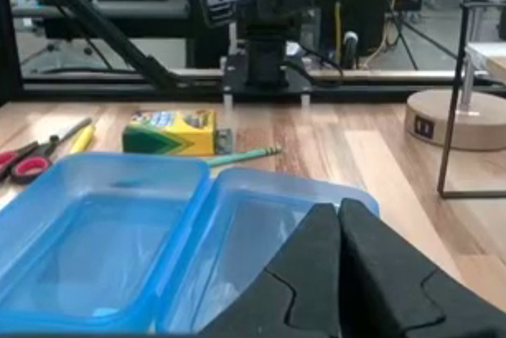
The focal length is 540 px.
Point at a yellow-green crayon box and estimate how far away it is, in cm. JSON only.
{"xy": [163, 132], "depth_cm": 57.5}
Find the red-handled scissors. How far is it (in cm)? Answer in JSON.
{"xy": [20, 164], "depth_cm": 53.5}
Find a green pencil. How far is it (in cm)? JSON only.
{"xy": [259, 154], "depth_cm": 58.6}
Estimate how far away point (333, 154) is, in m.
0.596
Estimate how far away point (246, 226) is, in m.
0.443
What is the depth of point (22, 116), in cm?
70.2
